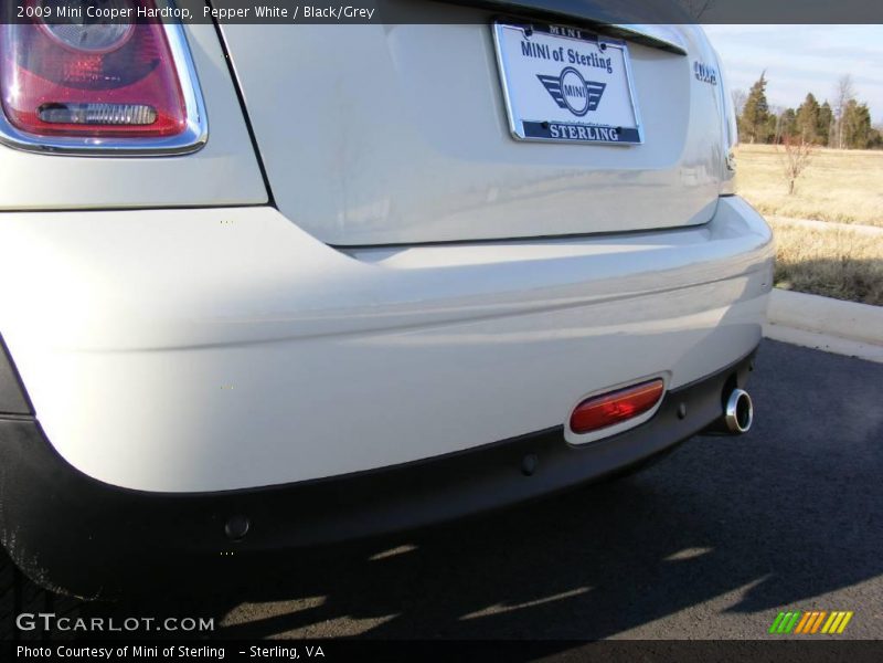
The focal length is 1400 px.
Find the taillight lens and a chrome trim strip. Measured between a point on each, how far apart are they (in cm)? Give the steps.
Taillight lens: pixel (616, 407), depth: about 202.9 cm
Chrome trim strip: pixel (651, 35), depth: about 220.8 cm
Gap across the image: about 58.1 cm
Depth gap = 220.8 - 202.9 = 17.9 cm
Distance = sqrt(gap across the image^2 + depth gap^2) = sqrt(58.1^2 + 17.9^2) = 60.8 cm
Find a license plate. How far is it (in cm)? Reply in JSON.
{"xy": [566, 85], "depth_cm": 204.6}
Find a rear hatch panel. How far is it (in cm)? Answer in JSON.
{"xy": [457, 139], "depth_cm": 188.5}
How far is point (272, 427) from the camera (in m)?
1.690
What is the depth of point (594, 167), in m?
2.071
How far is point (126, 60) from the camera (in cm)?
169.9
